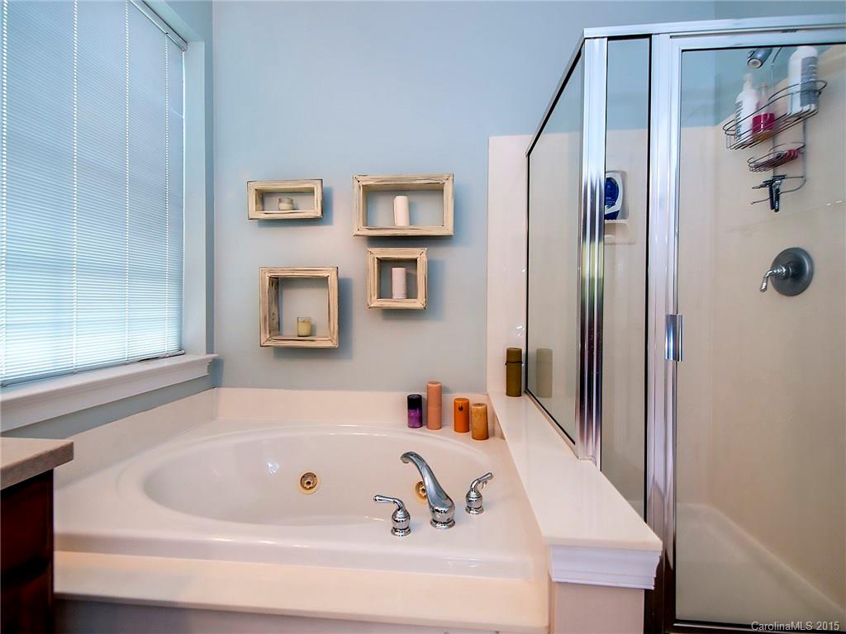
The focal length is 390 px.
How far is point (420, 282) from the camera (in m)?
1.967
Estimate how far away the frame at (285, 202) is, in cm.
207.9
